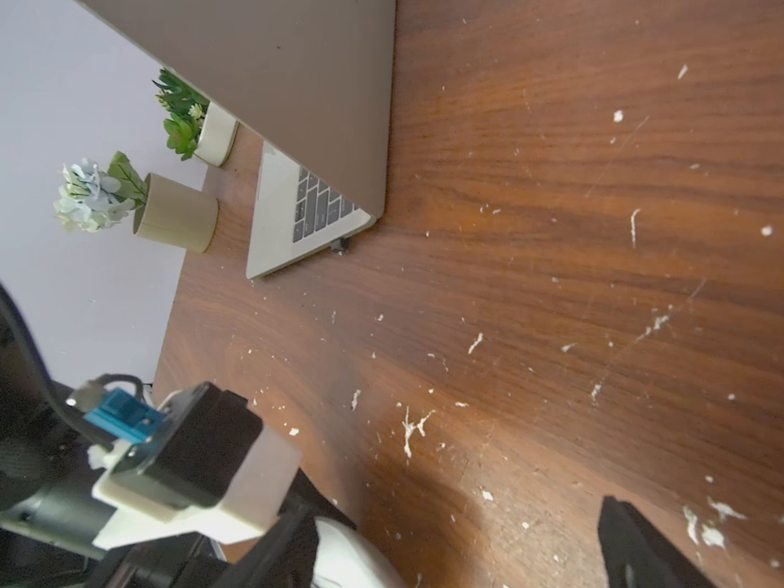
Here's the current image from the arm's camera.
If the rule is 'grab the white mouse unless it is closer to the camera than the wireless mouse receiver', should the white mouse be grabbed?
No
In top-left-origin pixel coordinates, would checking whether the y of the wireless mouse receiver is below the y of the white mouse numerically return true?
Yes
